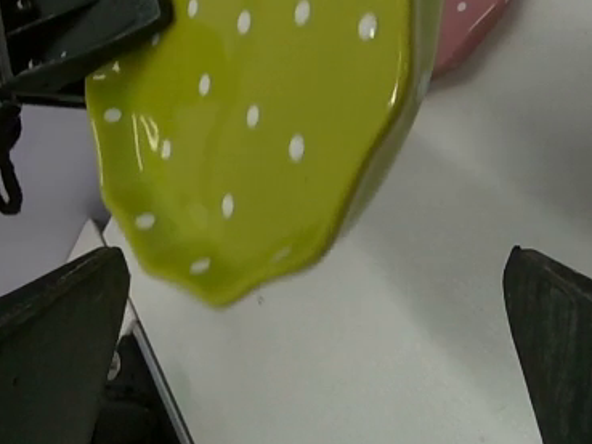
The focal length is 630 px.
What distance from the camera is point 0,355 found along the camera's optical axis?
95 mm

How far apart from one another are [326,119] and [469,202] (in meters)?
0.24

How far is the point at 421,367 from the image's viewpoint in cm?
39.5

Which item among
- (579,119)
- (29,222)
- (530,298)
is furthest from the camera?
(29,222)

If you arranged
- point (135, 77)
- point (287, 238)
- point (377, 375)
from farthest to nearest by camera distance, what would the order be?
point (377, 375) → point (135, 77) → point (287, 238)

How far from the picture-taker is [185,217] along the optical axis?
0.752 feet

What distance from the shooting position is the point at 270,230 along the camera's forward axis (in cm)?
18.6

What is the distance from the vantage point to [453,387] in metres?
0.38

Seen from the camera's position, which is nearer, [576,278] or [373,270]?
[576,278]

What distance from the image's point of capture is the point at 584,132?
341 millimetres

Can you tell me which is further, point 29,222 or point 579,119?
point 29,222

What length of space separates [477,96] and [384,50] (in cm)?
27.0

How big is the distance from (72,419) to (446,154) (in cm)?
33.0

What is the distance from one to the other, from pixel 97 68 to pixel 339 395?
0.908ft

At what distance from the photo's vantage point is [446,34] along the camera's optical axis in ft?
1.34

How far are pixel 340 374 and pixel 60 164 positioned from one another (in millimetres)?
448

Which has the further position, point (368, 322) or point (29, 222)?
point (29, 222)

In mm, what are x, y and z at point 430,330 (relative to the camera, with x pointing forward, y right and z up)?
(394, 83, -67)

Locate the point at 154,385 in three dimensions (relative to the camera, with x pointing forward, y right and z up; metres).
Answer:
(0.604, -0.131, -0.151)

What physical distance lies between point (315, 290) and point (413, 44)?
0.35 m

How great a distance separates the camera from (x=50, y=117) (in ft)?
2.26

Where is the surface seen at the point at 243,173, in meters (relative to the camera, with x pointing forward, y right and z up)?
(0.200, -0.017, 0.015)

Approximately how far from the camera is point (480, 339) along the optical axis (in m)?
0.37
